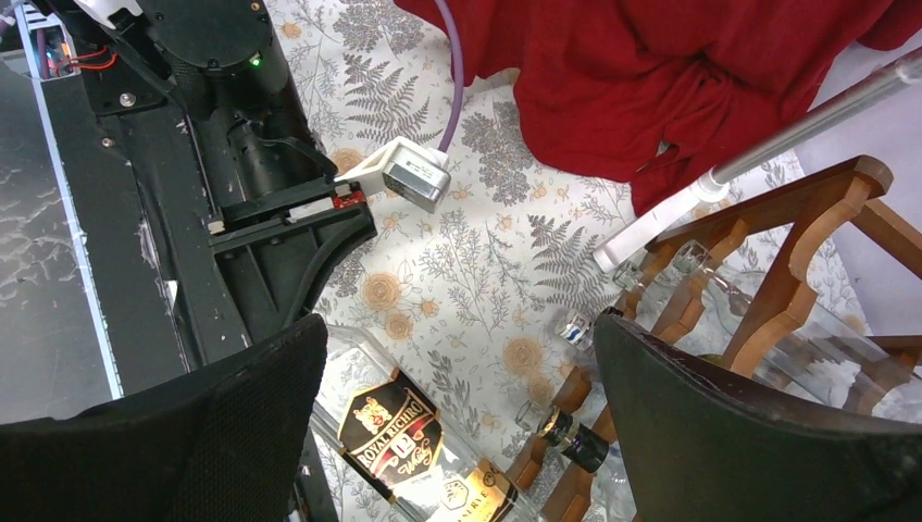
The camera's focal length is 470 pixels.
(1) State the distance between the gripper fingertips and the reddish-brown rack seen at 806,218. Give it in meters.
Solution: Approx. 0.318 meters
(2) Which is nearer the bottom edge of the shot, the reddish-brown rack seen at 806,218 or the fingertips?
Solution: The fingertips
